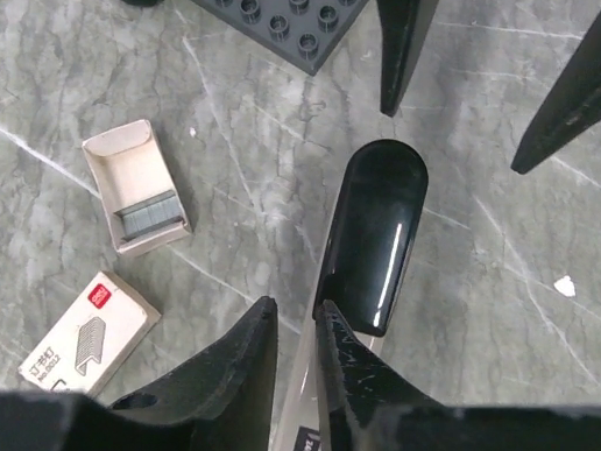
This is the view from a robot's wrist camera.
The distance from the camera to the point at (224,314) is 0.223 meters.
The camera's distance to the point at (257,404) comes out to 0.099 meters.
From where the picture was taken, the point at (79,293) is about 0.228 meters away.
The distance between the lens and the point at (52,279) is 0.230 meters.
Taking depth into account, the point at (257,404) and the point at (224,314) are 0.127 meters apart.
